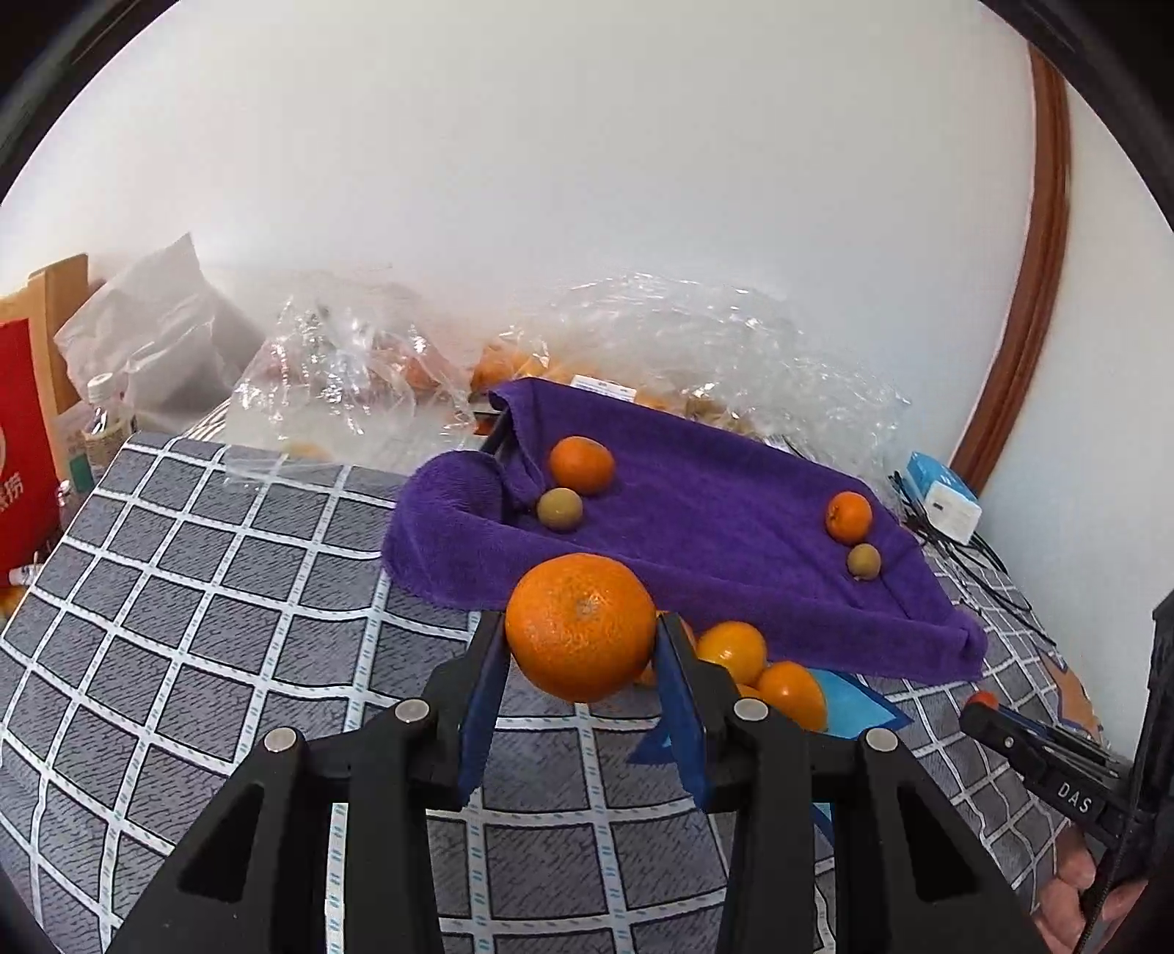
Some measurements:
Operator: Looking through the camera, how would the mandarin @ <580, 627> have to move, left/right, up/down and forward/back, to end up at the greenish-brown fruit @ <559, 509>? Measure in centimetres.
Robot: left 1.1cm, up 2.7cm and forward 13.3cm
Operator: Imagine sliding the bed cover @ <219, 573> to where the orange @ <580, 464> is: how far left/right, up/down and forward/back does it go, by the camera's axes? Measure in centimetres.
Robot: right 16.5cm, up 5.6cm and forward 11.1cm
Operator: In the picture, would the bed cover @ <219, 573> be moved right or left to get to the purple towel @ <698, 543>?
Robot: right
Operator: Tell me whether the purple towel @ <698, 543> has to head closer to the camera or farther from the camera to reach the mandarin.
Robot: closer
